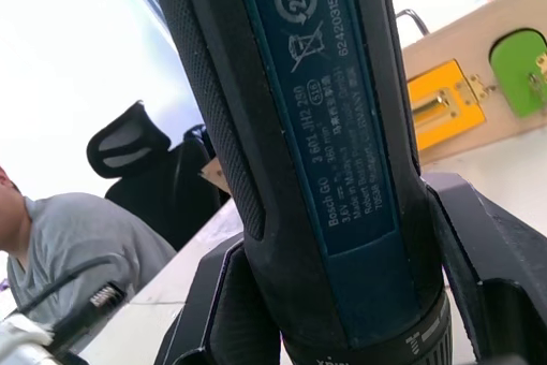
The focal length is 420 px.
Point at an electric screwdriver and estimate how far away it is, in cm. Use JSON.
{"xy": [283, 28], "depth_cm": 5.6}
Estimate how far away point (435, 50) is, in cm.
35.6
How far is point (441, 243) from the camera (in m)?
0.072
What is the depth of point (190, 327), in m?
0.064
